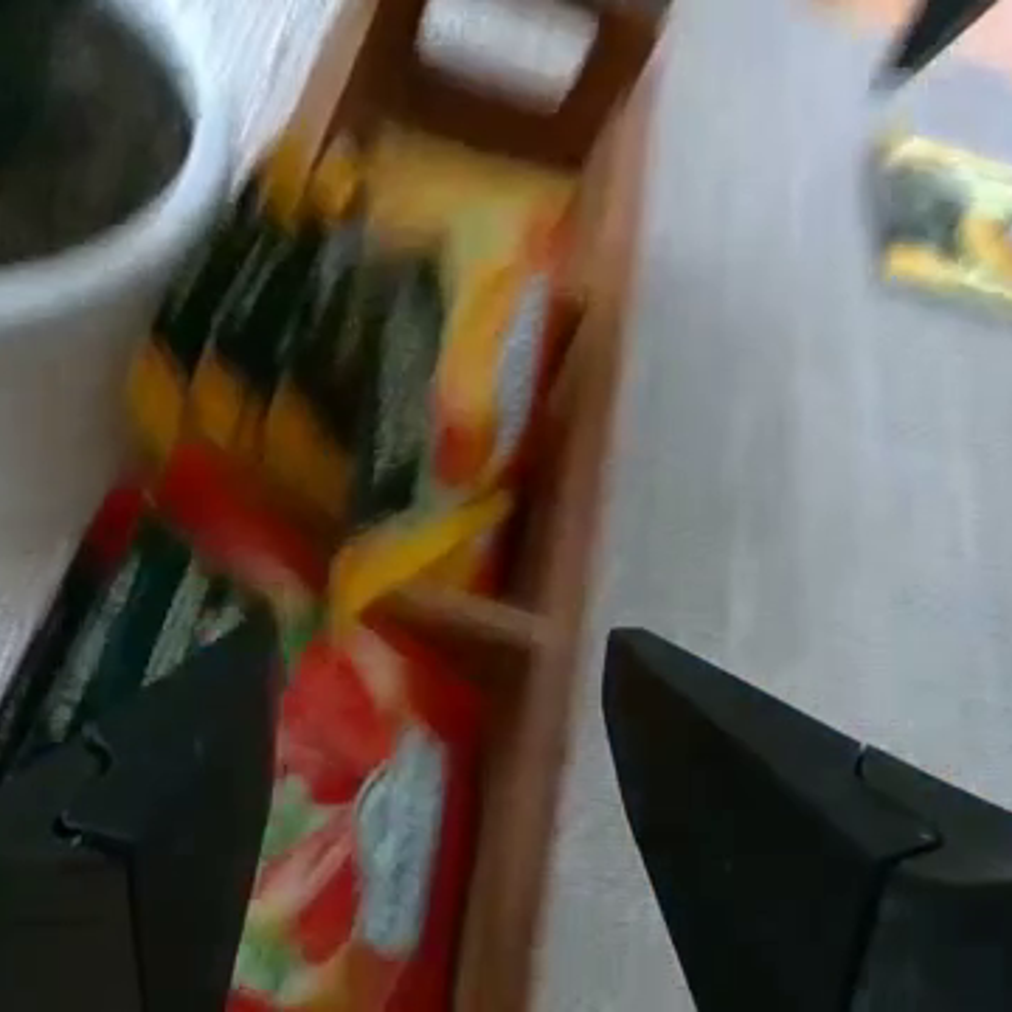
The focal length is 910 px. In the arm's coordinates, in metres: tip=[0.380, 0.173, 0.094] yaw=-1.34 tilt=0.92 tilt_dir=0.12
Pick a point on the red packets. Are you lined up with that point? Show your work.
Red packets: at (330, 760)
Going straight down, the gripper lands at: (413, 760)
Error right in the image ≈ -0.014 m
Error up in the image ≈ -0.003 m
Image right, in the arm's axes = (cos(yaw), sin(yaw)) = (cos(-1.34), sin(-1.34)) = (0.229, -0.973)
Image up, in the arm's axes = (-sin(yaw), cos(yaw)) = (0.973, 0.229)
Move = error right * image right + error up * image up = -0.014 * (0.229, -0.973) + (-0.003) * (0.973, 0.229) = (-0.006, 0.013) m
Target = tip + move = (0.380, 0.173) + (-0.006, 0.013) = (0.374, 0.186) m
Distance to move = sqrt((-0.006)^2 + 0.013^2) = 0.014 m
Lined up (within 0.02 m)? 0.014 < 0.02, so yes
